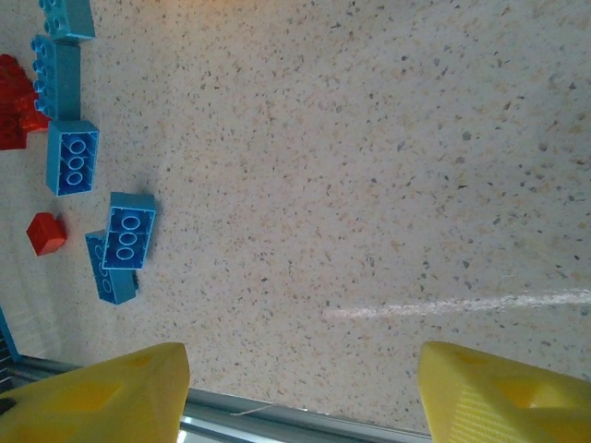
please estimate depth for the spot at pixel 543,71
5 in

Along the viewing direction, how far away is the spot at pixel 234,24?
8 in

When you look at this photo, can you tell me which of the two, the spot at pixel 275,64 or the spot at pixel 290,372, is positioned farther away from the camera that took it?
the spot at pixel 290,372

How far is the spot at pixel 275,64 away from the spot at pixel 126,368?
7 in

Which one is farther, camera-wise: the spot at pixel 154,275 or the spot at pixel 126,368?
the spot at pixel 154,275

